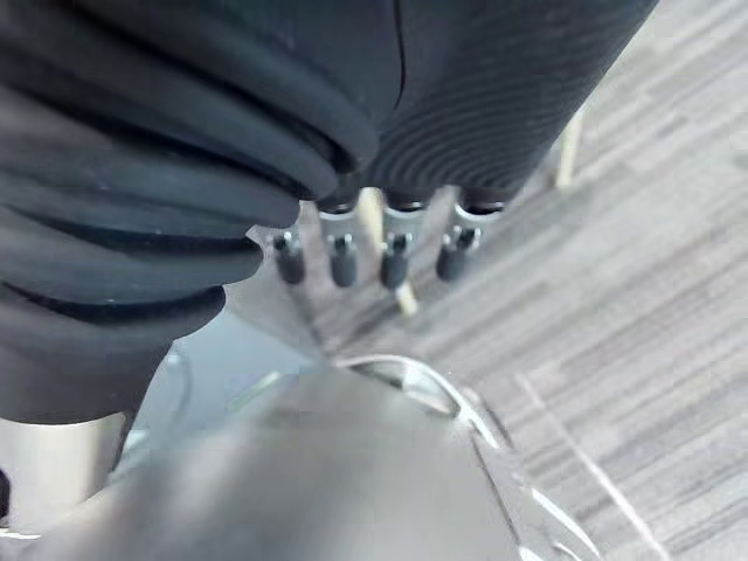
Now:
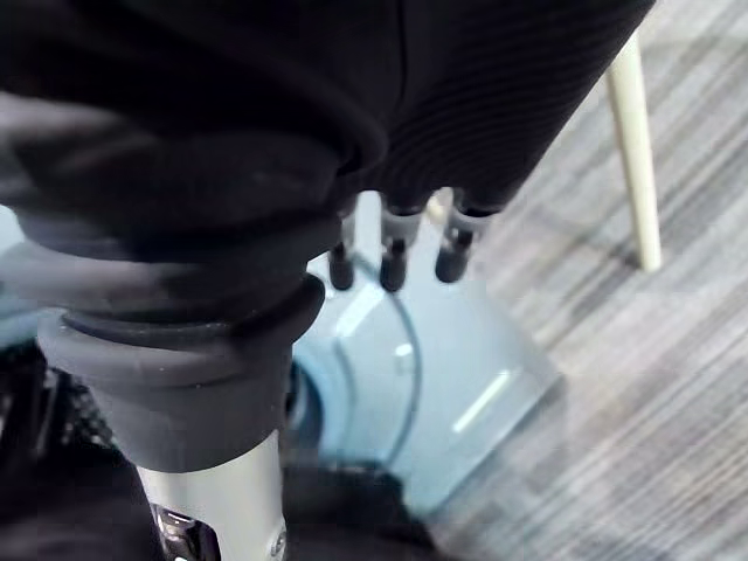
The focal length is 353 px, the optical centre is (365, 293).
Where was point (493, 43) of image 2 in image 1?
on the gripper
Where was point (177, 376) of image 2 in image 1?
on the gripper
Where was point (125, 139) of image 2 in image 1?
on the gripper
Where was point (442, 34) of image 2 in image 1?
on the gripper
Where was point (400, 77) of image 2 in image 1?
on the gripper
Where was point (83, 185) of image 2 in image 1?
on the gripper
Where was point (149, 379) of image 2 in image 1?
on the gripper
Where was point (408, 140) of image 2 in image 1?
on the gripper
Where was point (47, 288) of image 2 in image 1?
out of view
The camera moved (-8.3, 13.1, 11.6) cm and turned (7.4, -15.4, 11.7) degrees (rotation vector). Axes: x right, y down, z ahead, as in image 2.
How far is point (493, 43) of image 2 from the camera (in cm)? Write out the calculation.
Same point in image 1: it moves with the camera, so can't triangulate
Depth ≈ 5.9 cm
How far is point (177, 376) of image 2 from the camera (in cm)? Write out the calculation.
Same point in image 1: it moves with the camera, so can't triangulate
Depth ≈ 6.4 cm
